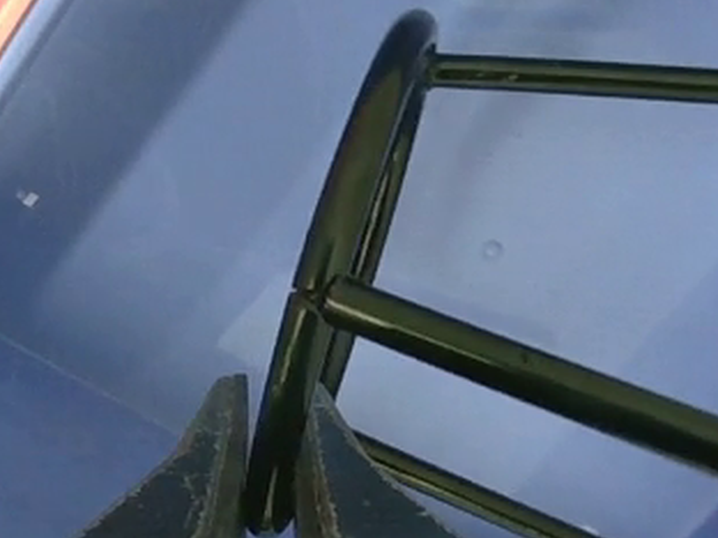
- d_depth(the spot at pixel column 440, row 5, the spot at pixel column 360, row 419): 73 millimetres
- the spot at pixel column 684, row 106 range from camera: 215 millimetres
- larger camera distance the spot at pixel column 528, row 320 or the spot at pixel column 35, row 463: the spot at pixel column 528, row 320
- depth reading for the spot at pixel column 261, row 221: 200 millimetres
